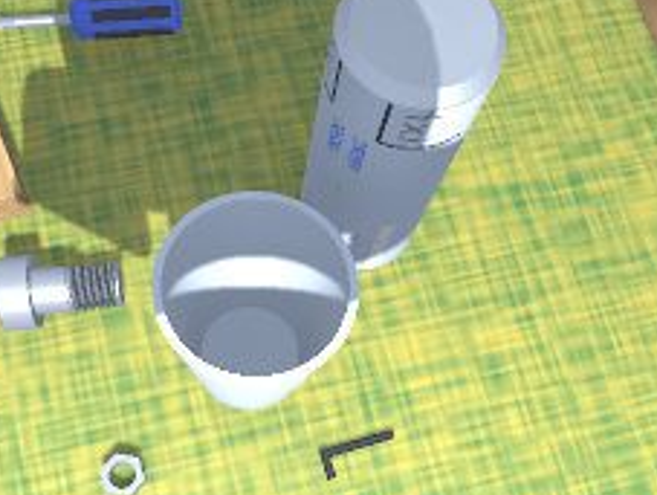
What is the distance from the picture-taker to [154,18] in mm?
377

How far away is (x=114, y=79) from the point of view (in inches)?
14.98

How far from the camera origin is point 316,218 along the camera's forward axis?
26.8 cm

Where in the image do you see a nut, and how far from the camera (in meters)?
[108,476], 0.297 meters

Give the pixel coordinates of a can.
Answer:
(397,99)

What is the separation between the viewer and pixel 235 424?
1.051 feet

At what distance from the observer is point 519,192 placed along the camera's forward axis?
38.2cm

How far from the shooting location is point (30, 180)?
0.354 meters

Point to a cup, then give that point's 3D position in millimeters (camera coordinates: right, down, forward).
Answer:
(253, 293), at (-33, 21, 328)

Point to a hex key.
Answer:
(351, 447)

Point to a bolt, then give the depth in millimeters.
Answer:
[50,290], 309 millimeters
